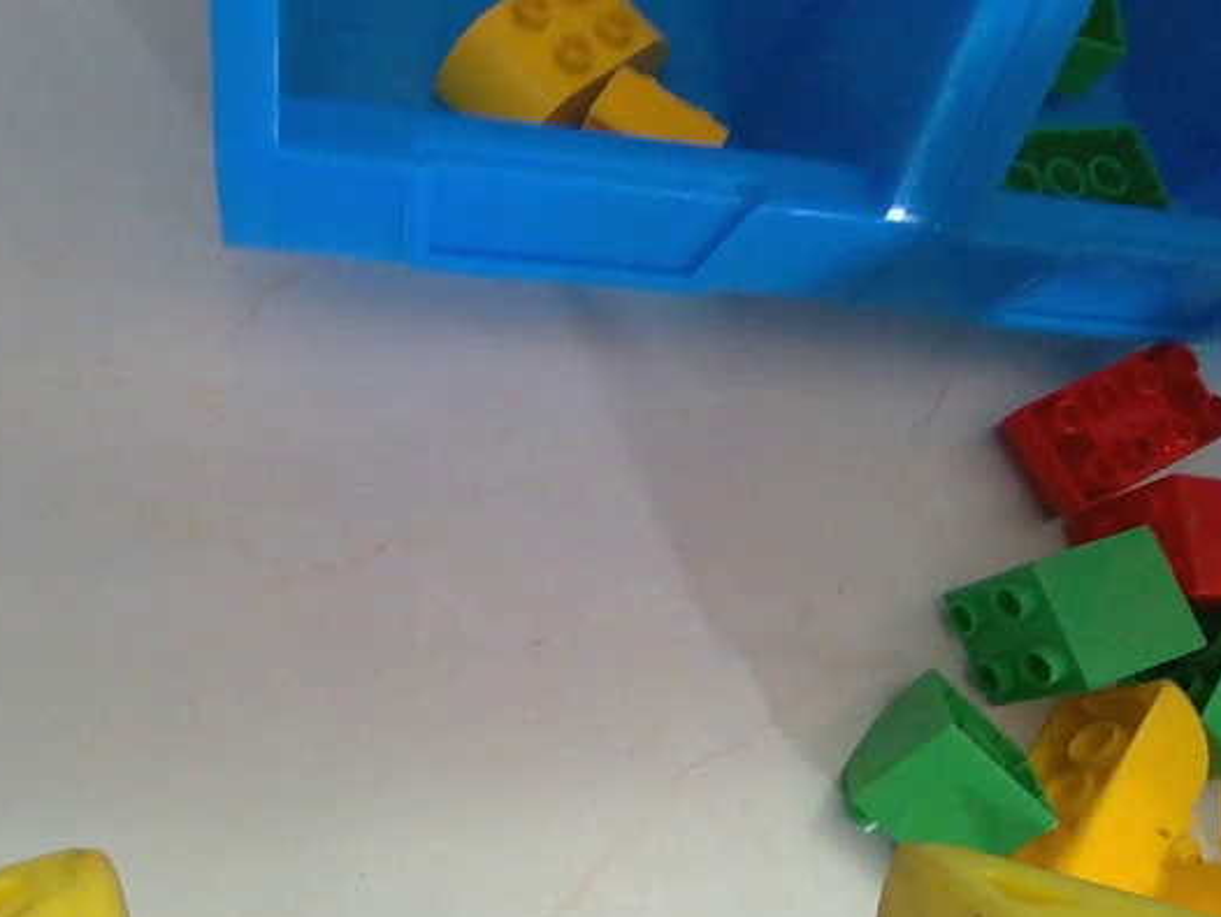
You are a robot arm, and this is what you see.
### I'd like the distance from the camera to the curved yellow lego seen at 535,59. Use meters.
0.233

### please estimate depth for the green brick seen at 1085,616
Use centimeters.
21.0

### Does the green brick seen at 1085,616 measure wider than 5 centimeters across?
No.

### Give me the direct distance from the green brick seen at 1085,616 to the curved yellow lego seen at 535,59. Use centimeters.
19.1

